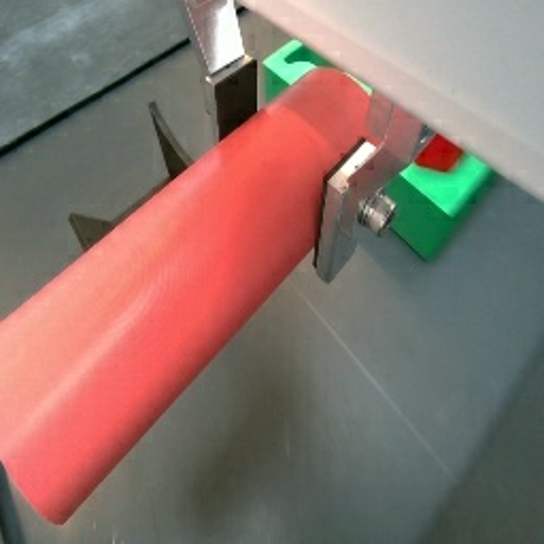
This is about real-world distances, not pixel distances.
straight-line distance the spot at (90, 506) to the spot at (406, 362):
25.1 centimetres.
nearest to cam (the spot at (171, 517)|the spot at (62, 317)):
The spot at (62, 317).
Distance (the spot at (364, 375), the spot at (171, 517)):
16.2 centimetres.
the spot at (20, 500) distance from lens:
23.8 centimetres.
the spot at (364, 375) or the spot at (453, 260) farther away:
The spot at (453, 260).
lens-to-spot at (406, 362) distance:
26.5 centimetres.
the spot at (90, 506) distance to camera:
23.4 centimetres.
